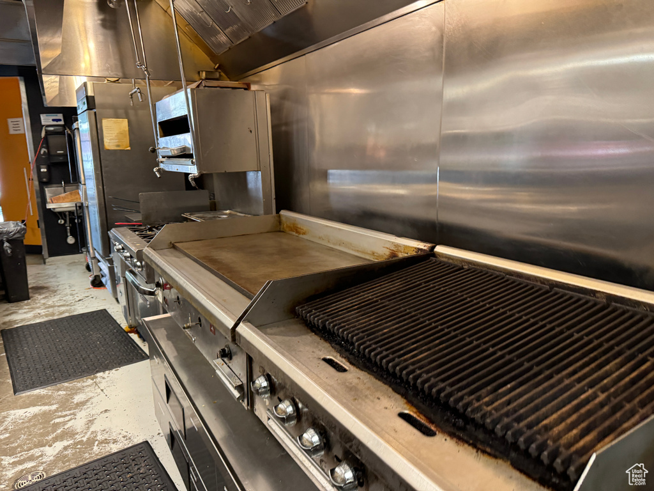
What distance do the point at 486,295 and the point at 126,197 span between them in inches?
134

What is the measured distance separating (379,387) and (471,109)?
118 centimetres

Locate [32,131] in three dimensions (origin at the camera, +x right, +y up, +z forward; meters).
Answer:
(-4.19, 1.62, 5.98)

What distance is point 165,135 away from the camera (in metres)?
3.13

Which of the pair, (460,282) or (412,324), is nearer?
(412,324)

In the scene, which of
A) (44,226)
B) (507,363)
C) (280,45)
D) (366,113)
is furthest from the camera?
(44,226)

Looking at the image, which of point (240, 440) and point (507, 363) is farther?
point (240, 440)

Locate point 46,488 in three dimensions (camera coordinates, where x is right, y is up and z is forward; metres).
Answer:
(-1.32, -1.14, 1.97)

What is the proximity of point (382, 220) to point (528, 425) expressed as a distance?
151 centimetres

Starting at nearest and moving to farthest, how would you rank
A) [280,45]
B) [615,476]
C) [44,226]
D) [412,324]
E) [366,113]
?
[615,476] → [412,324] → [366,113] → [280,45] → [44,226]

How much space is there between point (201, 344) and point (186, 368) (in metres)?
0.28

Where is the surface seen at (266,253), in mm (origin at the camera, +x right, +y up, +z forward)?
(-292, -38, 2010)

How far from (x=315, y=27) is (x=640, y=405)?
7.55 feet

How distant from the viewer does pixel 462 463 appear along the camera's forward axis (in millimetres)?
664

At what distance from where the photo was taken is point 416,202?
1.92 meters

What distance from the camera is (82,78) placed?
3777 mm

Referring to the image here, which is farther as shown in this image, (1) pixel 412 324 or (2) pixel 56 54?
(2) pixel 56 54

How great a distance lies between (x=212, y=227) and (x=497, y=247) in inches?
60.2

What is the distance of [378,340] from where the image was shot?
1.03 metres

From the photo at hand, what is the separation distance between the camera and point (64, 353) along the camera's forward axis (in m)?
3.34

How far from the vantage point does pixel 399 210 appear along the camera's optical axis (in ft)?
6.62

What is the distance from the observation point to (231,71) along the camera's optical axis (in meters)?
3.63

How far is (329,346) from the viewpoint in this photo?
109 centimetres
